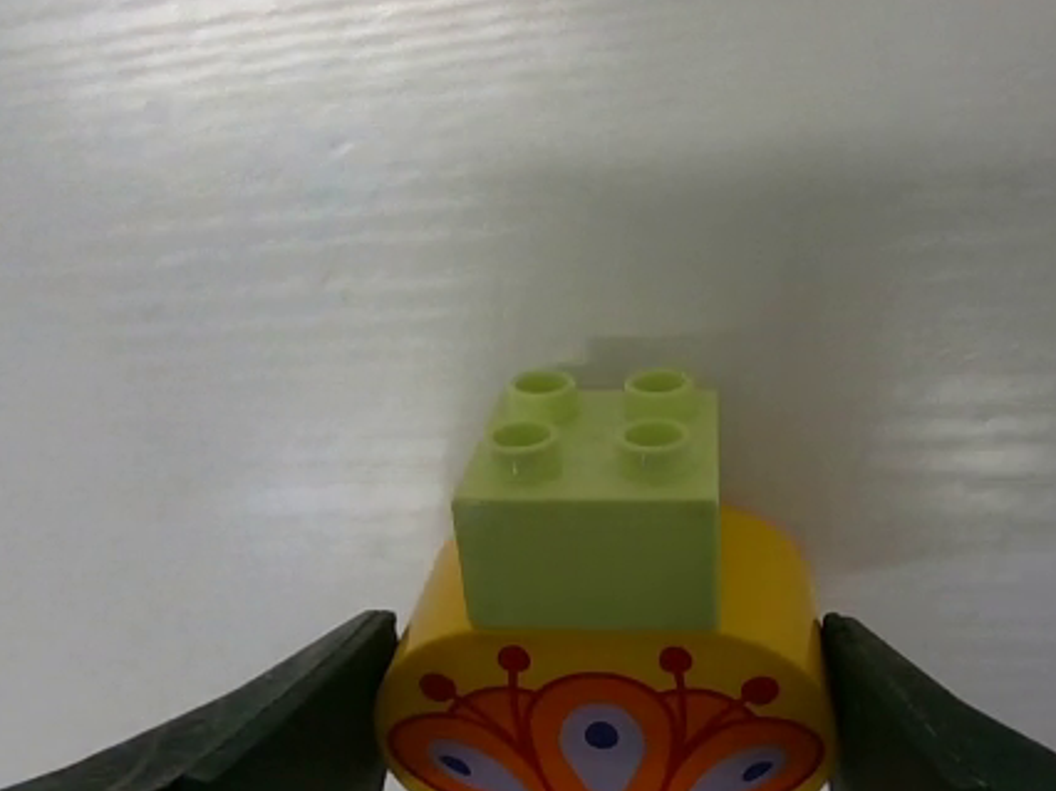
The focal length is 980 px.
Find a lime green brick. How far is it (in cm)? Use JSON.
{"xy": [591, 509], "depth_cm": 11.1}
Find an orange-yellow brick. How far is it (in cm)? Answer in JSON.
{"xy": [603, 730], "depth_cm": 12.6}
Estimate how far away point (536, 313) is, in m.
0.143
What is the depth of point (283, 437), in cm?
15.7
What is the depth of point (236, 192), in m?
0.138
